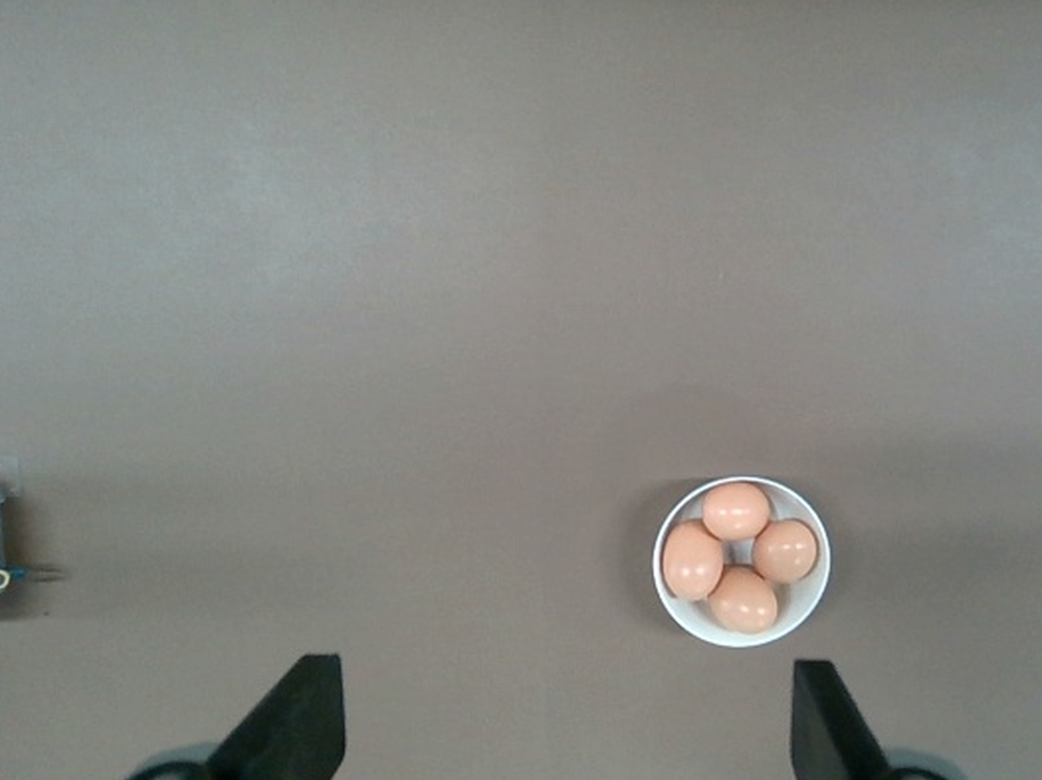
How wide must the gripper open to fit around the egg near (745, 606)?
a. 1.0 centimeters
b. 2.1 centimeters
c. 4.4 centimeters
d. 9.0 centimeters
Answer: c.
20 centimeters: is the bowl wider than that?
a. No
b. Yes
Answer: a.
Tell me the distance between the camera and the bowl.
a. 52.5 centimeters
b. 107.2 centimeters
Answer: a.
